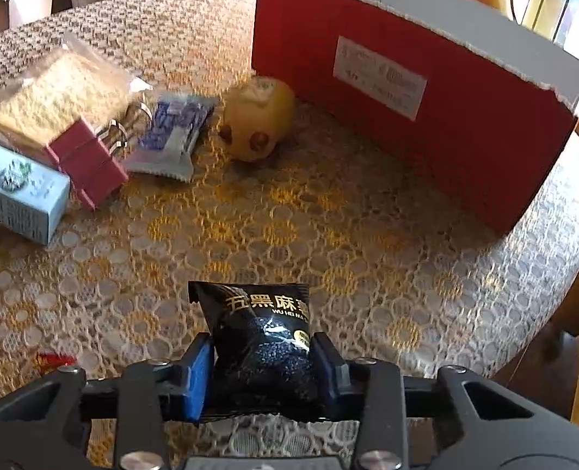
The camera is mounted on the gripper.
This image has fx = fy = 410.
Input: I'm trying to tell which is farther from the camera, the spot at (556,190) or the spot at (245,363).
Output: the spot at (556,190)
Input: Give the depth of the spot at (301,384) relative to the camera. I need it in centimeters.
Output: 12.6 centimeters
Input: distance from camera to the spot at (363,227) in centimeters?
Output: 25.1 centimeters
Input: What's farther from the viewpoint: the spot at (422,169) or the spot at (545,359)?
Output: the spot at (545,359)
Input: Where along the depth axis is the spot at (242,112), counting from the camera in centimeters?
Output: 25.0 centimeters
